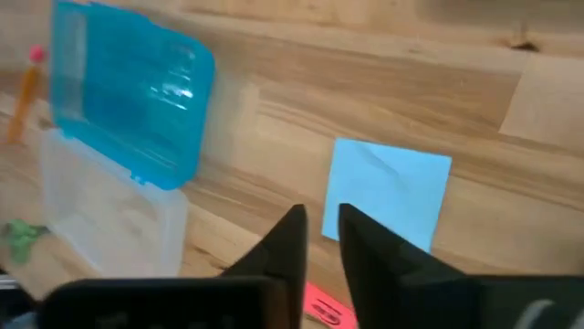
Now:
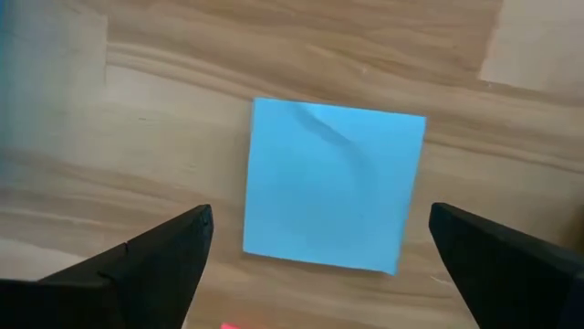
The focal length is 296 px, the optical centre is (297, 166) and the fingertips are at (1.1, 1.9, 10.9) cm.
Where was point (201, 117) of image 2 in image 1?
[305, 147]
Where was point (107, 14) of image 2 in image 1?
[259, 85]
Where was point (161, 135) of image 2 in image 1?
[283, 156]
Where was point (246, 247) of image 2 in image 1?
[324, 232]
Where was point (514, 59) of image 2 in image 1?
[527, 120]
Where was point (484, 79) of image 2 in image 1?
[501, 132]
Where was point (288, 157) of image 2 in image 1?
[354, 178]
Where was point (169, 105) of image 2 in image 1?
[288, 139]
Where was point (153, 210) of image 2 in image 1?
[275, 201]
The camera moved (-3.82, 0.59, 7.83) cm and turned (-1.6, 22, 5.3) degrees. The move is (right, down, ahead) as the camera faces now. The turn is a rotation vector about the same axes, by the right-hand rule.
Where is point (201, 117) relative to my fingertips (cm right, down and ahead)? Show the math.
Same point in image 1: (305, 147)
Lens distortion: small
Corrected for the turn = (305, 147) rotated by (1.6, -22, -5.3) degrees = (184, 142)
Shift in y = 142 − 117 = 25 px
Pixels from centre = 142 − 166 = -24 px
Depth = (focal length × move down − pixels from centre × move ahead) / shift = (296 × 0.59 − (-24) × 7.83) / 25 = (174.64 − (-187.92)) / 25 = 362.56 / 25 = 14.5 cm
Right of the camera = (x − centre x) × depth / focal length = (201 − 297) × 14.5 / 296 = -4.7 cm
Down from the camera = (y − centre y) × depth / focal length = (117 − 166) × 14.5 / 296 = -2.4 cm
From the fingertips = (right, down, depth) − fingertips = (-4.7, -2.4, 14.5) − (1.1, 1.9, 10.9) = (-5.8, -4.3, 3.6) cm
Between the fingers? no
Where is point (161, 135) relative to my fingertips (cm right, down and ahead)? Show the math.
Same point in image 1: (283, 156)
Lens distortion: small
Corrected for the turn = (283, 156) rotated by (1.6, -22, -5.3) degrees = (159, 153)
Shift in y = 153 − 135 = 18 px
Pixels from centre = 153 − 166 = -13 px
Depth = (focal length × move down − pixels from centre × move ahead) / shift = (296 × 0.59 − (-13) × 7.83) / 18 = (174.64 − (-101.79)) / 18 = 276.43 / 18 = 15.4 cm
Right of the camera = (x − centre x) × depth / focal length = (161 − 297) × 15.4 / 296 = -7.1 cm
Down from the camera = (y − centre y) × depth / focal length = (135 − 166) × 15.4 / 296 = -1.6 cm
From the fingertips = (right, down, depth) − fingertips = (-7.1, -1.6, 15.4) − (1.1, 1.9, 10.9) = (-8.2, -3.5, 4.5) cm
Between the fingers? no
